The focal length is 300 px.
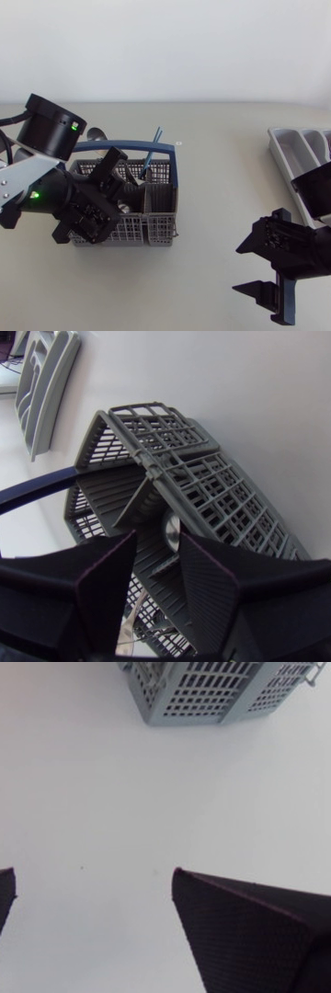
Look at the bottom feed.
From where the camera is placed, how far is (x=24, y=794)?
0.17m

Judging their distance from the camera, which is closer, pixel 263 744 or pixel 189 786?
pixel 189 786

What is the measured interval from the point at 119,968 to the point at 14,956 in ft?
0.20

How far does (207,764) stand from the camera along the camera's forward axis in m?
0.23

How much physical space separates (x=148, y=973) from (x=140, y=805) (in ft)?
0.36

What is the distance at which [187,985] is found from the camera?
173 mm

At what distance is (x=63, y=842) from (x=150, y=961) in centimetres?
9.2

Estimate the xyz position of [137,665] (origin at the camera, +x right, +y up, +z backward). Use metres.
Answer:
(-0.016, 0.116, -0.193)

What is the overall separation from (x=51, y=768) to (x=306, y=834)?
212 millimetres

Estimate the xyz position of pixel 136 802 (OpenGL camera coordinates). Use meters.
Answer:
(-0.019, 0.017, -0.198)

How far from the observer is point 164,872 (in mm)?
190

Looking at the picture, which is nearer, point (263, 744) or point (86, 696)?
point (86, 696)

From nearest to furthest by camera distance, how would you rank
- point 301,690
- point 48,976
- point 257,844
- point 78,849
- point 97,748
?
point 48,976, point 78,849, point 97,748, point 257,844, point 301,690

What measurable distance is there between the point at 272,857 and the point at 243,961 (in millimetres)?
161

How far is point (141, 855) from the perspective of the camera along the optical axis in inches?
7.42

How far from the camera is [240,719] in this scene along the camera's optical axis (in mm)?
251

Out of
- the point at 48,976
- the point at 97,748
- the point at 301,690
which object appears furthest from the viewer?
the point at 301,690

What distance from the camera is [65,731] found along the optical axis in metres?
0.20

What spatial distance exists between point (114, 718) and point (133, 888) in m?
0.12

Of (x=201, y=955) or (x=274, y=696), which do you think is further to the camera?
(x=274, y=696)

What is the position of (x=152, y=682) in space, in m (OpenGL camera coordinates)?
(-0.006, 0.096, -0.184)

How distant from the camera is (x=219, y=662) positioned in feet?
0.54

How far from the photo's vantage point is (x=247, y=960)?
72 mm
